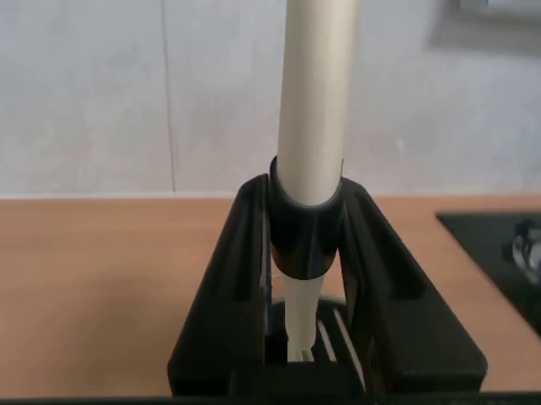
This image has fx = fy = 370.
Q: What distance is there between the surface at (x=414, y=150) and the surface at (x=16, y=19)? Answer in a sentence.
A: Measured in 3D, the distance from the surface at (x=414, y=150) to the surface at (x=16, y=19) is 0.684 metres.
Q: The surface at (x=414, y=150) — depth? Answer in a sentence.
A: The depth of the surface at (x=414, y=150) is 0.710 metres.
Q: Using depth, how far is the surface at (x=29, y=316) from the surface at (x=26, y=323)? Answer in a sentence.
A: The straight-line distance between the surface at (x=29, y=316) and the surface at (x=26, y=323) is 0.009 metres.
Q: What margin of depth does the surface at (x=251, y=107) have over the surface at (x=26, y=323)? Answer in a sentence.
A: The extra depth of the surface at (x=251, y=107) over the surface at (x=26, y=323) is 0.232 metres.
Q: Estimate how far the surface at (x=83, y=89) lies from the surface at (x=251, y=107) in the physical scene. Answer in a sentence.
A: The vector from the surface at (x=251, y=107) to the surface at (x=83, y=89) has a length of 0.275 metres.
Q: Let me know the depth of the surface at (x=29, y=316). Answer in a sentence.
A: From where the picture was taken, the surface at (x=29, y=316) is about 0.435 metres away.
Q: Does the camera see the surface at (x=481, y=104) from a shorter distance than the surface at (x=16, y=19)? Return a boolean.
A: false
